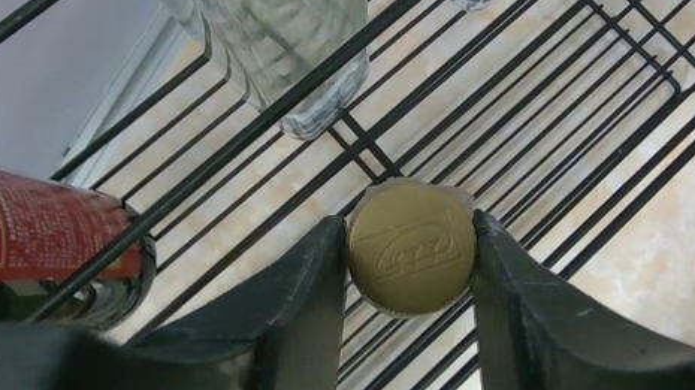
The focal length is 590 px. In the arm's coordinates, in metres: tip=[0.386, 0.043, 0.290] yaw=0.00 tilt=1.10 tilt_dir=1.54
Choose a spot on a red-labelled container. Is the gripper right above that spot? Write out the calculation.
Red-labelled container: pixel (8, 233)
Going straight down, the gripper lands at: (407, 228)
Offset right in the image ≈ -0.110 m
Offset up in the image ≈ -0.001 m
Image right, in the arm's axes = (cos(yaw), sin(yaw)) = (cos(0.00), sin(0.00)) = (1.000, 0.000)
Image up, in the arm's axes = (-sin(yaw), cos(yaw)) = (0.000, 1.000)
Move = offset right * image right + offset up * image up = -0.110 * (1.000, 0.000) + (-0.001) * (0.000, 1.000) = (-0.110, -0.001) m
Goal = tip + move = (0.386, 0.043) + (-0.110, -0.001) = (0.276, 0.042) m
Distance to move = sqrt((-0.110)^2 + (-0.001)^2) = 0.110 m
Lined up (within 0.02 m)? 0.110 >= 0.02, so no
